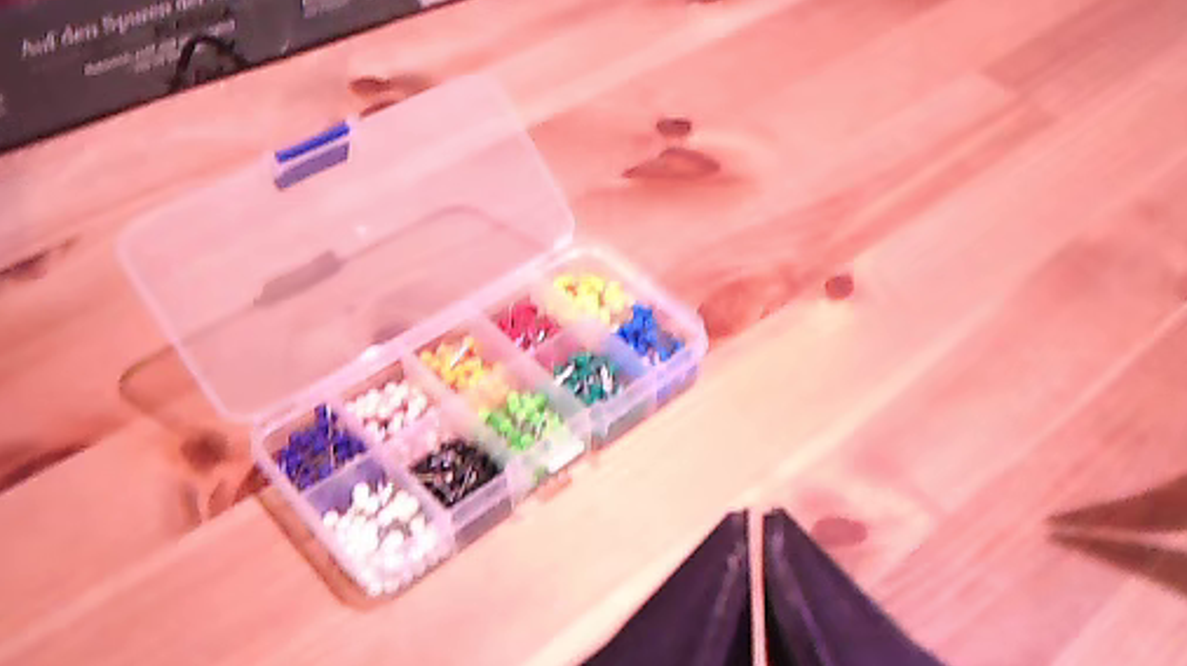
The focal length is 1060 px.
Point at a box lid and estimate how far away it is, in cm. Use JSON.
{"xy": [306, 259], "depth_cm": 36.7}
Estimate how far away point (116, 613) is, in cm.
27.7
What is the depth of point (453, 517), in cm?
29.1
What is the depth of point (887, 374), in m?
0.349
